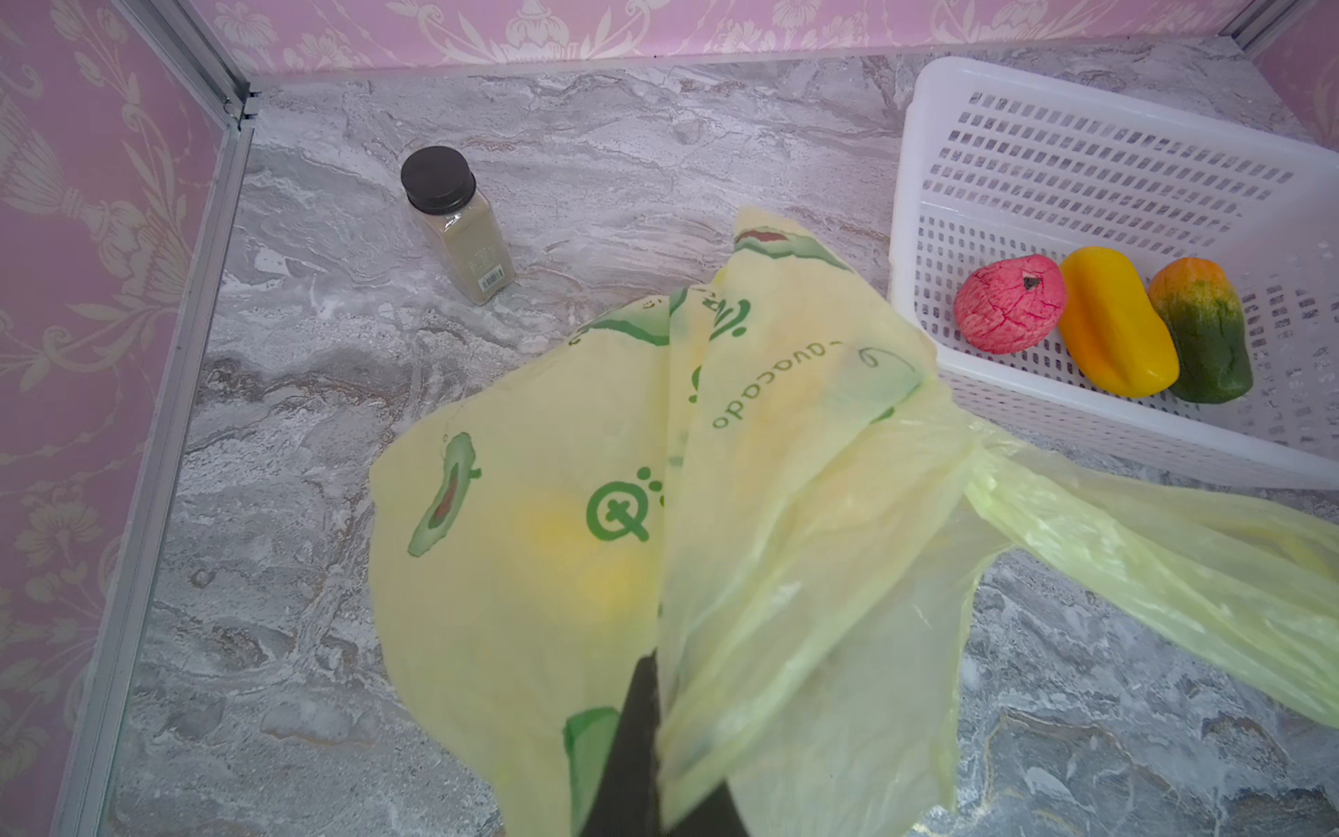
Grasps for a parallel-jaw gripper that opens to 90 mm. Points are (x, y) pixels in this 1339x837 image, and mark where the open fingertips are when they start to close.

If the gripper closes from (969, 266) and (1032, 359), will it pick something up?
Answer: Yes

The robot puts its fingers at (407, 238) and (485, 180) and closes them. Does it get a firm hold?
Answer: Yes

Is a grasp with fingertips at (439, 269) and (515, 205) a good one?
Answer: No

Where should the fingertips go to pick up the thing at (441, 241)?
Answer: [[403, 227], [499, 190]]

